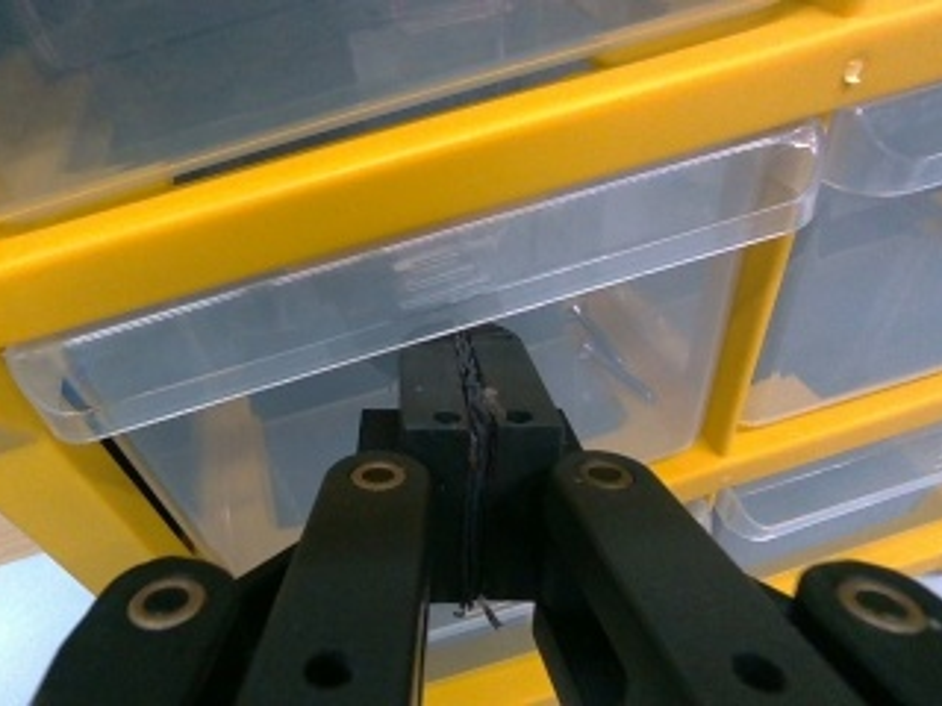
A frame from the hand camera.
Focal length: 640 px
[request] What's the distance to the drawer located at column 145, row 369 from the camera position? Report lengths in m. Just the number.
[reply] 0.086
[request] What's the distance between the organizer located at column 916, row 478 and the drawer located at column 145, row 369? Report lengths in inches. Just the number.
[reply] 7.1
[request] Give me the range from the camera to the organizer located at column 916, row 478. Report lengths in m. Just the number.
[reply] 0.157
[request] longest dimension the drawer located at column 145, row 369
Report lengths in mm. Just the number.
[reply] 114
